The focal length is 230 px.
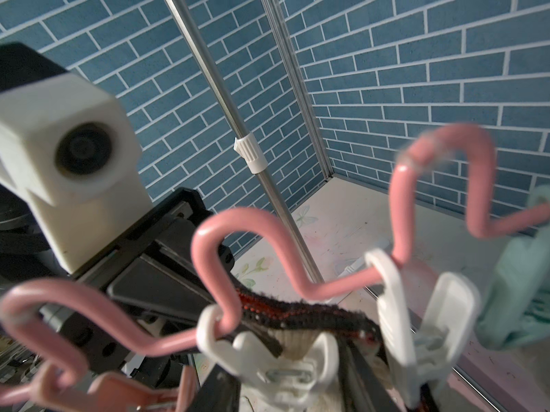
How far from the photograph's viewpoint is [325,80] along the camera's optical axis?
699 mm

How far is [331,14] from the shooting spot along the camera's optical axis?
556 millimetres

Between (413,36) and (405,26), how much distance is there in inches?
0.94

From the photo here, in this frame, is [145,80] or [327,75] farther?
[327,75]

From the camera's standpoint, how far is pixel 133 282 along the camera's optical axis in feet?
0.343

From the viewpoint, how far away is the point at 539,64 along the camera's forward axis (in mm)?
324

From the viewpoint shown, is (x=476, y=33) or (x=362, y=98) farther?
(x=362, y=98)

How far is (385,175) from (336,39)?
1.262ft

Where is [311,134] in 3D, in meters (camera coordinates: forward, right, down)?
(0.881, 0.142, -0.251)

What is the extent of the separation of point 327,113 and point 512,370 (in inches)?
28.06

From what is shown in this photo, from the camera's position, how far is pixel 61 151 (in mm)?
73

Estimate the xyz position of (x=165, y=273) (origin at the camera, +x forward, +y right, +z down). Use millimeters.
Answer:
(110, -51, 30)

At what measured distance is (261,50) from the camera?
2.357 ft

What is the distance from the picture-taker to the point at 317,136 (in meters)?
0.883

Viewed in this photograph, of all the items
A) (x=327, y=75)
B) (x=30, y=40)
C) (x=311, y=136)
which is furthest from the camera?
(x=311, y=136)

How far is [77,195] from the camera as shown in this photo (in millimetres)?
81

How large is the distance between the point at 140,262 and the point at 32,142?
0.060 m

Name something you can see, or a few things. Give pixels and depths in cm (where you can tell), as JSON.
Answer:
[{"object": "white clip", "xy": [322, 361], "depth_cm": 8.0}, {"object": "black-and-red cuff", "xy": [307, 318]}]
